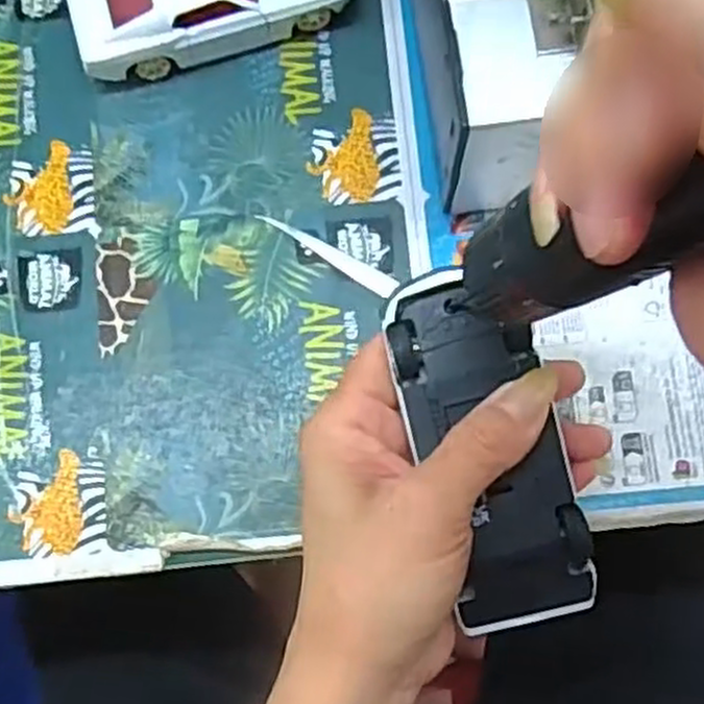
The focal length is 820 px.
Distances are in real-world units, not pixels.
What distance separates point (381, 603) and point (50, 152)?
0.262 metres

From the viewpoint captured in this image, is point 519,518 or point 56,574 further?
point 56,574

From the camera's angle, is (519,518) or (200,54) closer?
(519,518)

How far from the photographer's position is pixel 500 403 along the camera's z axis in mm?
281

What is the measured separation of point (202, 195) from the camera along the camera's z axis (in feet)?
1.234

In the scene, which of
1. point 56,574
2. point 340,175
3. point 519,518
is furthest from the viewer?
point 340,175

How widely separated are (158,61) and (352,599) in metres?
0.262

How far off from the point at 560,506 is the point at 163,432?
16.9cm

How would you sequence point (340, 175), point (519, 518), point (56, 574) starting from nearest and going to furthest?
point (519, 518) < point (56, 574) < point (340, 175)

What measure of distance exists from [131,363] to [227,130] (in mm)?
117

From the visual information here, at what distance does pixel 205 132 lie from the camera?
1.253ft

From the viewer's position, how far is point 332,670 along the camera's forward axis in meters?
0.256

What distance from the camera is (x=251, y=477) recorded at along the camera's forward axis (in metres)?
0.344

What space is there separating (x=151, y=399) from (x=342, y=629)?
146 millimetres

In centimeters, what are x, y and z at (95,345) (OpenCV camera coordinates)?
(-11.5, -0.2, 36.0)

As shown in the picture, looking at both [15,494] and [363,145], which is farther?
[363,145]

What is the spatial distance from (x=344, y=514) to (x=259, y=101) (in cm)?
21.3

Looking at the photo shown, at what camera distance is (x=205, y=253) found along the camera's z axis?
1.211 ft

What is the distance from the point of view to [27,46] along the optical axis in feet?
1.297

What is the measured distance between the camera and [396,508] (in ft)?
0.831

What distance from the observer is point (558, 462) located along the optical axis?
28.8 centimetres

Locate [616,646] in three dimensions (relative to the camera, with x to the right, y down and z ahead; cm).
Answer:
(15.5, 17.4, 47.5)

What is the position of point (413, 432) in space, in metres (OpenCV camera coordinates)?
(0.021, 0.029, 0.288)
